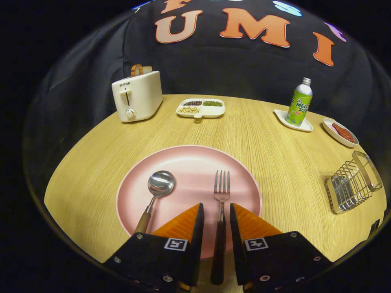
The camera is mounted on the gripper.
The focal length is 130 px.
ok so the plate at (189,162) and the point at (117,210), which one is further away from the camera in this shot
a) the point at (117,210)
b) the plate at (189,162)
b

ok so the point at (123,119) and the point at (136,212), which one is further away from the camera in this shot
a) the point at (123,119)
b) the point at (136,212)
a

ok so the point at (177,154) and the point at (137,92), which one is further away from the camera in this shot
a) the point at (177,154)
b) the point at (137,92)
b

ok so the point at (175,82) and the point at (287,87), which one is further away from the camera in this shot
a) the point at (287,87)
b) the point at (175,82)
b

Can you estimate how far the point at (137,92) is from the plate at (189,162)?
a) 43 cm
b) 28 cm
b

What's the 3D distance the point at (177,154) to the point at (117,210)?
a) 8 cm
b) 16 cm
b

